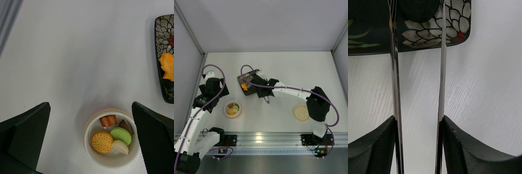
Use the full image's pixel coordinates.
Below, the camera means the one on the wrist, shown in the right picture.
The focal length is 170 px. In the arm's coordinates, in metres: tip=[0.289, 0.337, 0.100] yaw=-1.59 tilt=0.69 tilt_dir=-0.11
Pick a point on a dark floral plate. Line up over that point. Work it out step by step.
Dark floral plate: pixel (349, 40)
Going straight down, the gripper lands at: (414, 98)
Offset right in the image: about -0.075 m
Offset up in the image: about 0.074 m
Image right, in the arm's axes = (cos(yaw), sin(yaw)) = (cos(-1.59), sin(-1.59)) = (-0.019, -1.000)
Image up, in the arm's axes = (-sin(yaw), cos(yaw)) = (1.000, -0.019)
Move = offset right * image right + offset up * image up = -0.075 * (-0.019, -1.000) + 0.074 * (1.000, -0.019) = (0.075, 0.074) m
New position = tip + move = (0.289, 0.337) + (0.075, 0.074) = (0.364, 0.411) m
Distance to move = sqrt(0.075^2 + 0.074^2) = 0.105 m
Lined up to begin with (within 0.02 m)? 0.105 >= 0.02, so no
